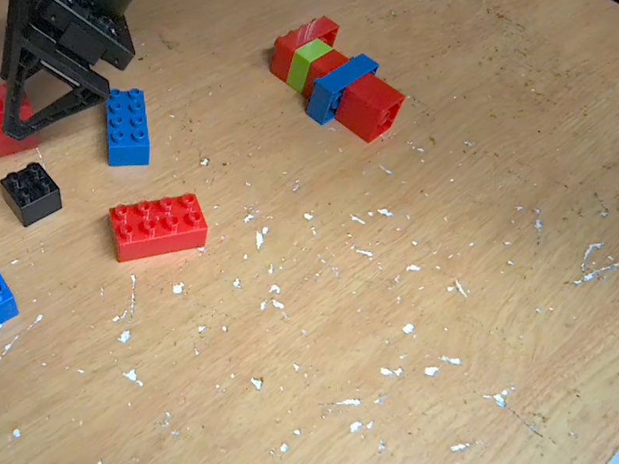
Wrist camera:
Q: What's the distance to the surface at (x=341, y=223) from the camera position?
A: 0.419 metres
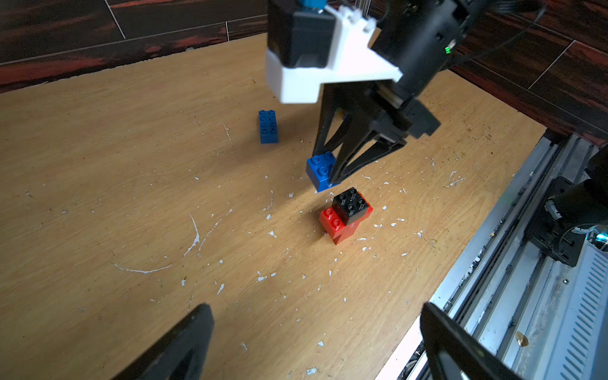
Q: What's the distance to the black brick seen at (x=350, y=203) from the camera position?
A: 0.249 metres
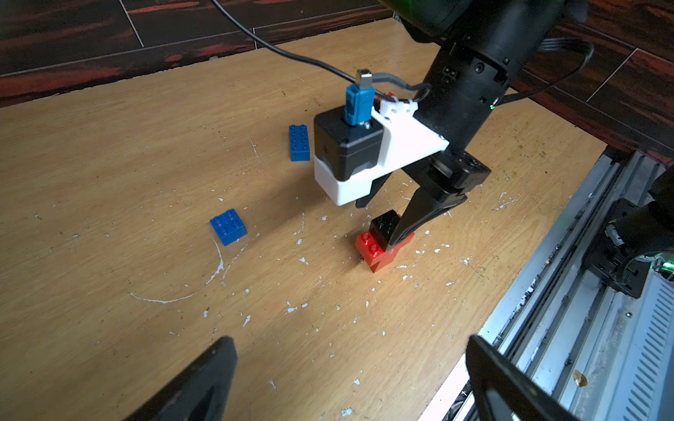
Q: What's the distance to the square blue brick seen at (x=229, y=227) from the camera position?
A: 0.297 metres
